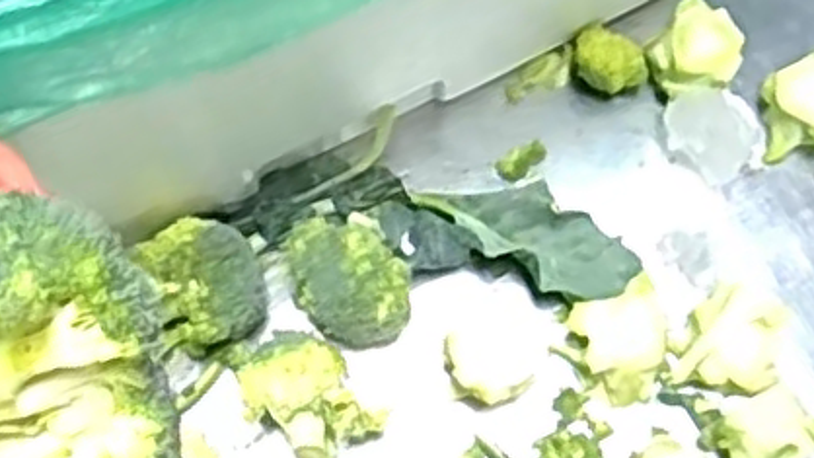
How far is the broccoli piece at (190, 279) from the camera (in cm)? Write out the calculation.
Endpoints: (179, 218), (230, 342)
Actual span ≈ 6.2 cm
Span in the image = √((230 - 179)² + (342 - 218)²) = 134 px
Focal length ≈ 1100 px
Distance from the camera = focal length × actual span / span in the image = 1100 × 6.2 / 134 = 50.9 cm
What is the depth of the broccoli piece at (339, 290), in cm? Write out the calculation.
Endpoints: (347, 221), (347, 348)
Actual span ≈ 5.9 cm
Span in the image = 348 - 221 = 127 px
Distance from the camera = focal length × actual span / span in the image = 1100 × 5.9 / 127 = 51.1 cm
